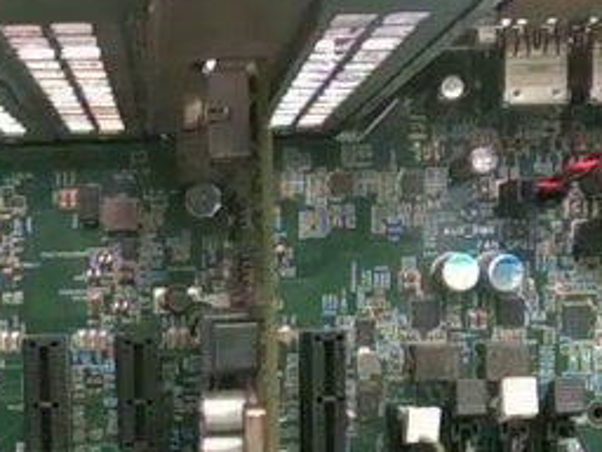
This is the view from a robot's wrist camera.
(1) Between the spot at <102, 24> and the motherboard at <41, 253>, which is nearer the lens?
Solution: spot at <102, 24>
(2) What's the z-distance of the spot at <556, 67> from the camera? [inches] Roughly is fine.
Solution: 8
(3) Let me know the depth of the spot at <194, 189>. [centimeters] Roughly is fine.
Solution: 21
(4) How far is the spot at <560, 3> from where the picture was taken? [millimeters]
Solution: 191
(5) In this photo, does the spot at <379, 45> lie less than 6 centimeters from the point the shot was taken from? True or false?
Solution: False.
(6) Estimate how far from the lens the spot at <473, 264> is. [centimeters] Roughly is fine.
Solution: 21
